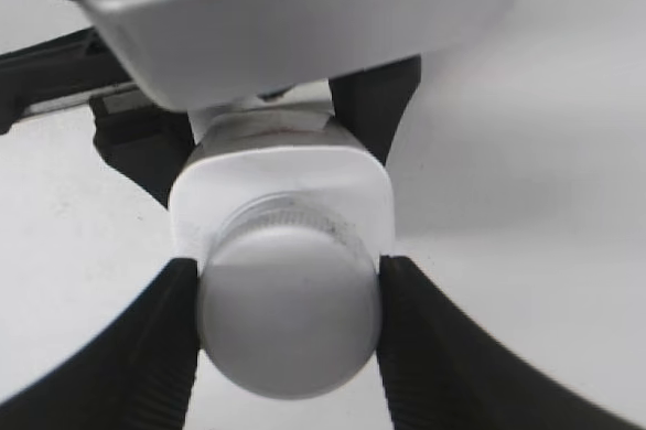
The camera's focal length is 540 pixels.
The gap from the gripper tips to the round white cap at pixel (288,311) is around 0.6 inches.
